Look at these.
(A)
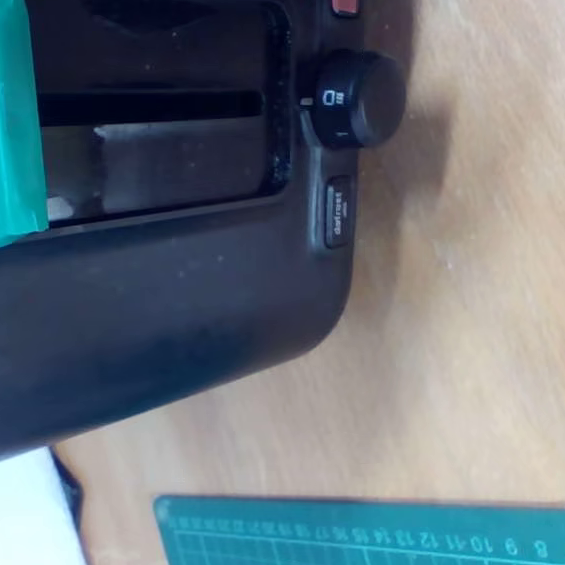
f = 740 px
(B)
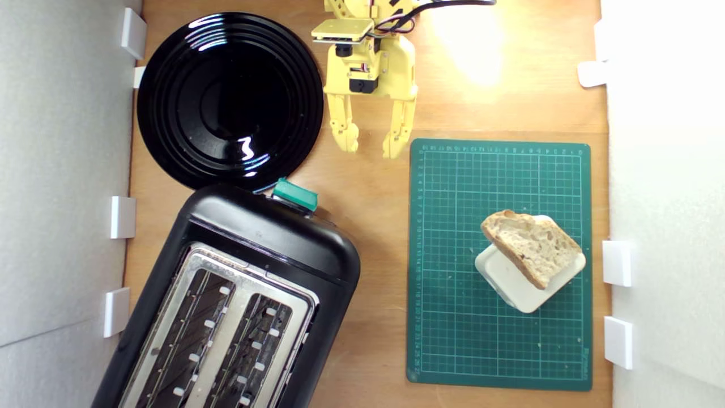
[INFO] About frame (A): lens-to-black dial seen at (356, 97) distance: 27 cm.
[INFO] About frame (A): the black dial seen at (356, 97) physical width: 3 cm.
